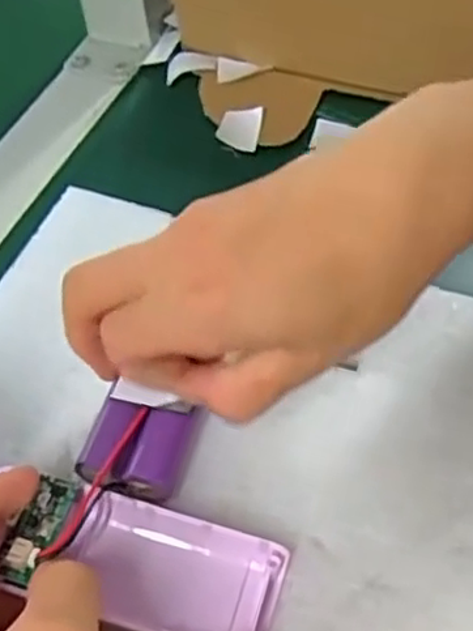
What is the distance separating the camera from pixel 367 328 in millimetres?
259

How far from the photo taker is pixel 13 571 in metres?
0.250

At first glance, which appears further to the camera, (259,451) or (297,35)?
(297,35)

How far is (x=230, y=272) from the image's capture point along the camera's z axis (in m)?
0.249

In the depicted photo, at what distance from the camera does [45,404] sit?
319 millimetres

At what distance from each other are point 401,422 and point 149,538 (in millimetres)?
105

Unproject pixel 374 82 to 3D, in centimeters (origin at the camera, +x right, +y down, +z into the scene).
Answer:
(6.9, -11.6, 43.2)

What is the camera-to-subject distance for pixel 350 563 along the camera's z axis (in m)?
0.273

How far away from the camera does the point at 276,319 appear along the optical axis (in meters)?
0.251

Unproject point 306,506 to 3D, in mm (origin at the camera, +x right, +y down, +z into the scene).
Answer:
(25, 68, 288)

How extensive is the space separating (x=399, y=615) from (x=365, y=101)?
0.908ft

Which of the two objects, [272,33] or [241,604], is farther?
[272,33]

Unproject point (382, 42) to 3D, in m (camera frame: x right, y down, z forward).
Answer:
(0.070, -0.129, 0.411)

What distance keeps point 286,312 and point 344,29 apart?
21.5cm

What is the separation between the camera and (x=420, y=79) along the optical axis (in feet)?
1.376

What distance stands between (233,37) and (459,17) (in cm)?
11.8

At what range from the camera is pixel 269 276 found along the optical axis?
0.248 metres

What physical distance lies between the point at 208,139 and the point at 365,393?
16.6 cm

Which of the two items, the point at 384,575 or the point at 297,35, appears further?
the point at 297,35

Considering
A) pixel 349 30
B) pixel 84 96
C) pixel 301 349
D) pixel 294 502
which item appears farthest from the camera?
pixel 84 96

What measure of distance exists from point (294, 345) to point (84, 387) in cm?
10.5

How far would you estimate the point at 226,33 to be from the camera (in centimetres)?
44.6

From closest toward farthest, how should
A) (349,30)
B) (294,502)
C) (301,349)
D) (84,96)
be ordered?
1. (301,349)
2. (294,502)
3. (349,30)
4. (84,96)
